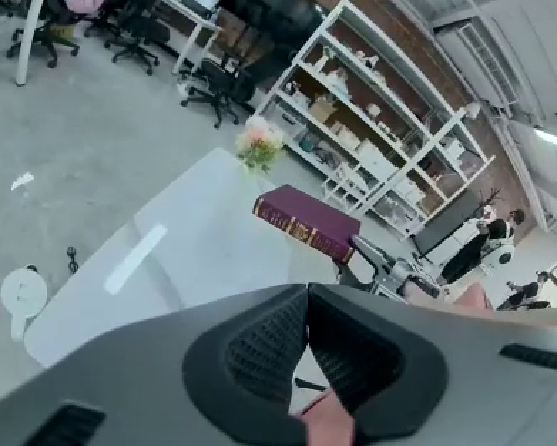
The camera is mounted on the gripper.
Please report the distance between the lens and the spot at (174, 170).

138.1 cm.

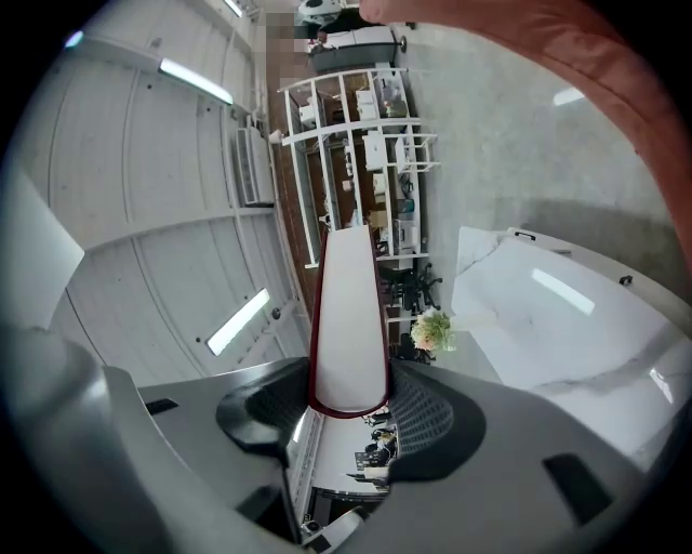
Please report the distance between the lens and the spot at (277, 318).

254.9 cm.

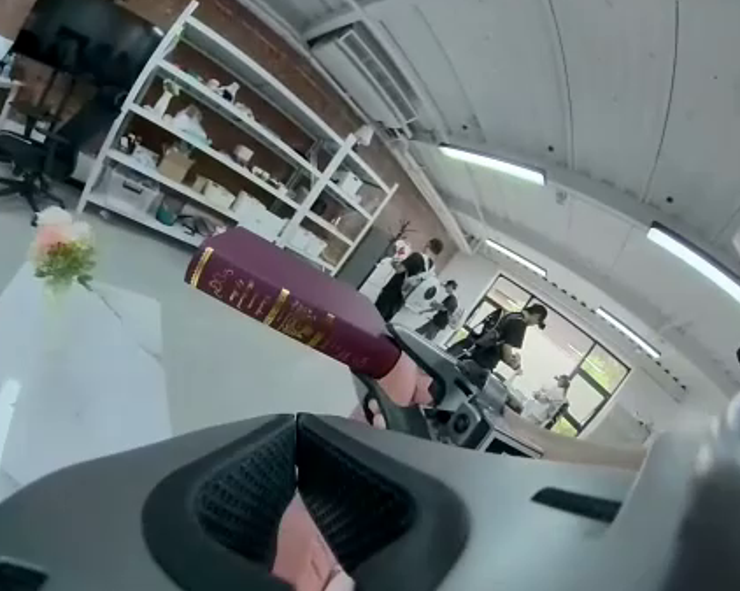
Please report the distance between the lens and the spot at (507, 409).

26.1 cm.

